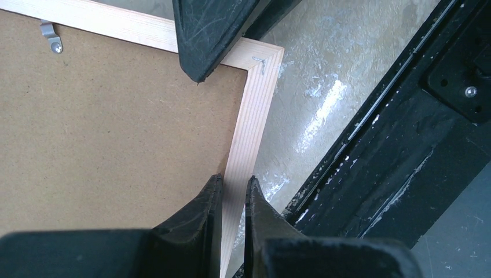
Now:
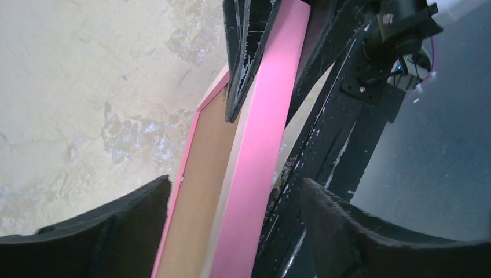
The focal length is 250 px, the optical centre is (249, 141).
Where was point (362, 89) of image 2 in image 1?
[470, 91]
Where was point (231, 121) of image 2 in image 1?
moved
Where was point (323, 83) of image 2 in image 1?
[389, 63]
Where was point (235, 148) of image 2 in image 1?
moved
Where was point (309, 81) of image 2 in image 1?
moved
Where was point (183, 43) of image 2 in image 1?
out of view
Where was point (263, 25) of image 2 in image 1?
moved
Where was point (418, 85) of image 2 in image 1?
out of view
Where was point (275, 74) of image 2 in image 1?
out of view
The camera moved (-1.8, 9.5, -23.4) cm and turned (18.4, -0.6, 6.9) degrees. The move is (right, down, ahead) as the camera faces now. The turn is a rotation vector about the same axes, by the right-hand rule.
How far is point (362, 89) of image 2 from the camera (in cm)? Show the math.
In image 1: (470, 91)
Lens distortion: small
With the camera's turn undone = (470, 91) rotated by (-18.4, 0.6, -6.9) degrees = (466, 146)
Disparity in x = 466 − 362 = 104 px
Pixels from centre = 466 − 249 = 217 px
Depth = (focal length × move right − pixels from centre × move ahead) / disparity = (250 × (-1.8) − 217 × (-23.4)) / 104 = (-450 − (-5077.8)) / 104 = 4627.8 / 104 = 44.5 cm
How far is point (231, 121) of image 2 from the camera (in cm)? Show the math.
In image 1: it moved, so can't triangulate
Depth by eye ≈ 14.4 cm
